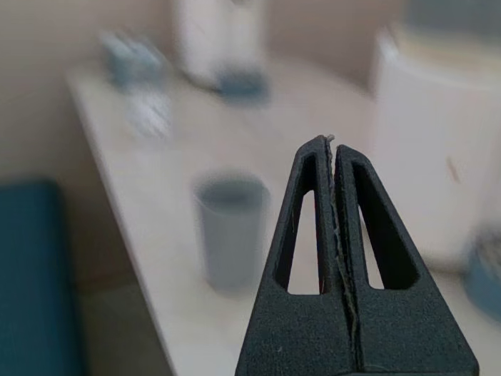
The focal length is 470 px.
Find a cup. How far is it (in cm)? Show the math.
Pixel: (232, 194)
Edges: (201, 235), (263, 228)
Apparent size = √((263 - 201)² + (235 - 228)²) = 62 px
Actual size ≈ 6.4 cm
Depth = focal length × actual size / apparent size = 470 × 6.4 / 62 = 48.5 cm
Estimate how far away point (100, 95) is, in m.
1.08
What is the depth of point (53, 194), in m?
1.31
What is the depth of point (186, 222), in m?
0.64
